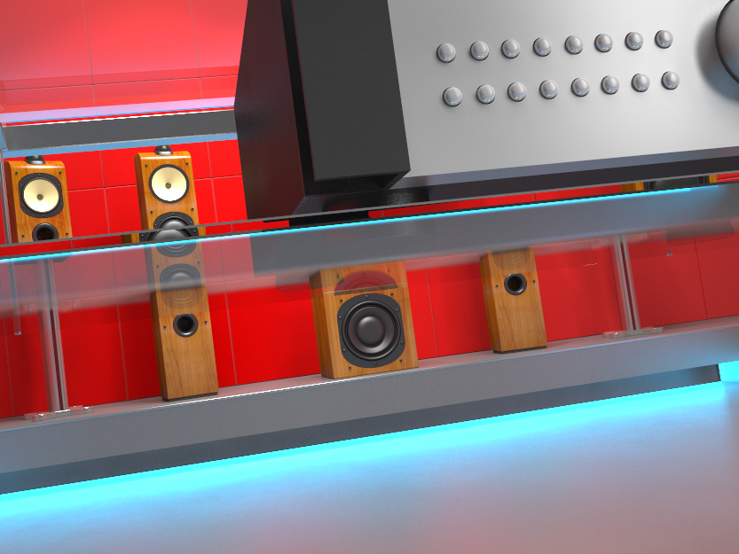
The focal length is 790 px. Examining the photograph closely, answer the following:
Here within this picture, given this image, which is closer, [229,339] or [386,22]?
[386,22]

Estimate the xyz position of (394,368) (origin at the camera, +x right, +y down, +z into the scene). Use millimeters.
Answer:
(101, 376, 3237)

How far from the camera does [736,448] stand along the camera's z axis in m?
2.10

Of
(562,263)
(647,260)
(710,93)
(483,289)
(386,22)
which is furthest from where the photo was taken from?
(647,260)

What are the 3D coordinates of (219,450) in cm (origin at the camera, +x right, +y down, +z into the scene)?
(-59, 69, 308)

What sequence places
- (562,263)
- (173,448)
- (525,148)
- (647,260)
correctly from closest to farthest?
(525,148) < (562,263) < (173,448) < (647,260)

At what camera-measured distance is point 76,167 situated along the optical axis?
143 inches

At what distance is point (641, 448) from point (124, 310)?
1970 mm

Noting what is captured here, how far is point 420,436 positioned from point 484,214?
9.17 ft

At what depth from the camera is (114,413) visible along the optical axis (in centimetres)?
282

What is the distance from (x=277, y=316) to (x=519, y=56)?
3479 millimetres

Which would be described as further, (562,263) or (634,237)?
(562,263)

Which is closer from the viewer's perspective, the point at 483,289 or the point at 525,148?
the point at 525,148

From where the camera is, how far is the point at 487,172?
0.33 metres

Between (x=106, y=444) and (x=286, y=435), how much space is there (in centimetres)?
70

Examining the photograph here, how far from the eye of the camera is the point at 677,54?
352 millimetres

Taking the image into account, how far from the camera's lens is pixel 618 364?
3253 mm

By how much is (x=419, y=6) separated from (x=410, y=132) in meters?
0.05

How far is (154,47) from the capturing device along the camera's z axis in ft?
2.08

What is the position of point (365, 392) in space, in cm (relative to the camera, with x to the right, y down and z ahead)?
(-2, 44, 302)

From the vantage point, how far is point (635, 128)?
0.34 m

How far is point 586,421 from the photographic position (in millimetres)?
2879

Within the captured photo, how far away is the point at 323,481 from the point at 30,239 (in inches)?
61.4
